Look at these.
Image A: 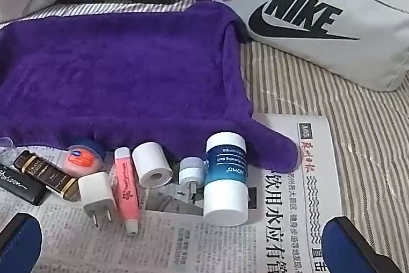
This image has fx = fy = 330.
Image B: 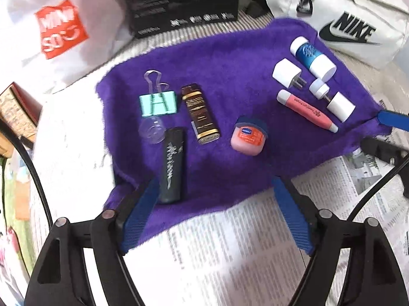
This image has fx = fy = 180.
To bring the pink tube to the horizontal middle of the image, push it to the left.
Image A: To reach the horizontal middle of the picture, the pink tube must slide right.
